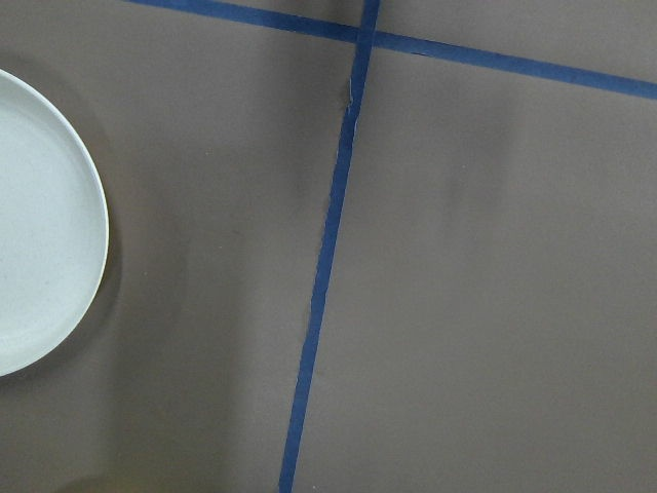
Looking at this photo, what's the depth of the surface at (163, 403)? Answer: Roughly 33.5cm from the viewpoint.
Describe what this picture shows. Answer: A pale round plate sits partly in view at the left edge of a grey-brown surface marked with crossing strips of blue tape.
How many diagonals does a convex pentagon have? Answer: A convex pentagon has five diagonals.
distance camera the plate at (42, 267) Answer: Maybe 31.8cm.
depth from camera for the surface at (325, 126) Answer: It's 31.2cm away.
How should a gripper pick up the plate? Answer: Grip it gently by the rim and keep it level while lifting.
